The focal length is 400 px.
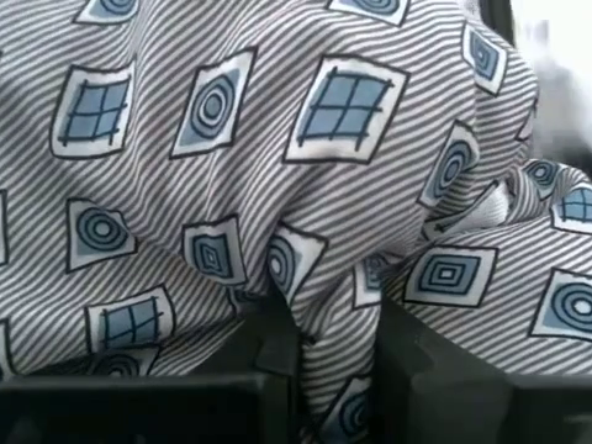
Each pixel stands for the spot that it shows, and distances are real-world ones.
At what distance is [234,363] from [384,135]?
0.179 feet

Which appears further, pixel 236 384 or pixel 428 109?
pixel 428 109

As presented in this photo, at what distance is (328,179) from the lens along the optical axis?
8.4cm

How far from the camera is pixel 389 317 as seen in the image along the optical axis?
0.260ft

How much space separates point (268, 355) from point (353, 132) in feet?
0.158

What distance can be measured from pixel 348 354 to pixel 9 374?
3.14 inches

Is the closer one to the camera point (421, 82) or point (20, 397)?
point (20, 397)

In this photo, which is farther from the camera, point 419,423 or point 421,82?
point 421,82

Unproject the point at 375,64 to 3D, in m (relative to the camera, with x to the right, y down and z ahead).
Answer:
(0.017, -0.033, 0.085)

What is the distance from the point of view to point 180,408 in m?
0.035

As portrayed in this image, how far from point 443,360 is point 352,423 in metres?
0.028

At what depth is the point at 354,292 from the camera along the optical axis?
0.267ft

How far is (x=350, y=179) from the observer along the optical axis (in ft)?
0.275

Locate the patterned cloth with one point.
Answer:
(323, 352)

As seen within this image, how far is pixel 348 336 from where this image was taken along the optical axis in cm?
7.8

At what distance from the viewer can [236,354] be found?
0.211ft

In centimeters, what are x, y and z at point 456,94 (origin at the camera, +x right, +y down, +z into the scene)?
(3.5, -2.8, 8.7)

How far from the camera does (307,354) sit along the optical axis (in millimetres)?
78
